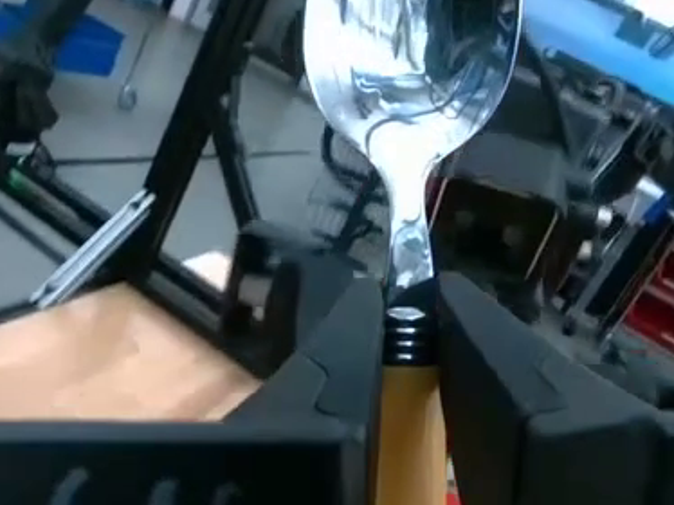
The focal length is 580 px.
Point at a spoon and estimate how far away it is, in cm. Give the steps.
Location: (413, 11)
Edges: (310, 86), (505, 86)
Size in pixels = 505 − 310 = 195 px
Actual size ≈ 4.2 cm
Depth = focal length × actual size / size in pixels = 580 × 4.2 / 195 = 12.5 cm
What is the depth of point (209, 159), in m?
0.617
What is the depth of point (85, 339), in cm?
53.0
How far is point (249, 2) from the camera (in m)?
0.570
